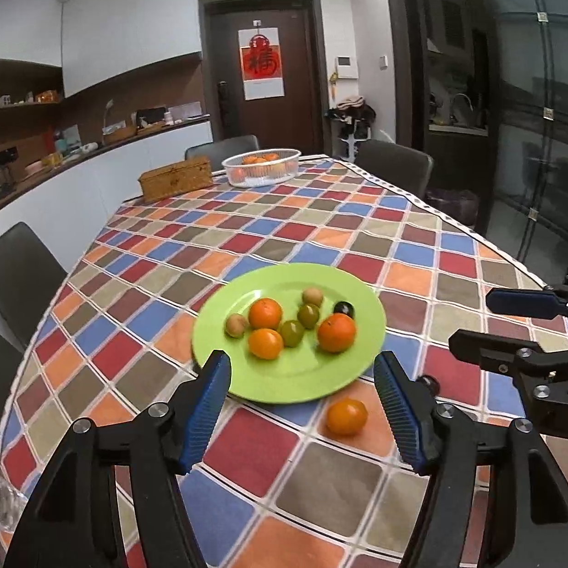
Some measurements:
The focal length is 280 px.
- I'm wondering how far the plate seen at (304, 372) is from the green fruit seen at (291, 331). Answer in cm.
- 4.6 cm
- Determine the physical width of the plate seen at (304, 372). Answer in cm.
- 21.5 cm
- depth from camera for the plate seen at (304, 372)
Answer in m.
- 0.269 m
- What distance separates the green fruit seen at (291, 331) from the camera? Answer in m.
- 0.293 m
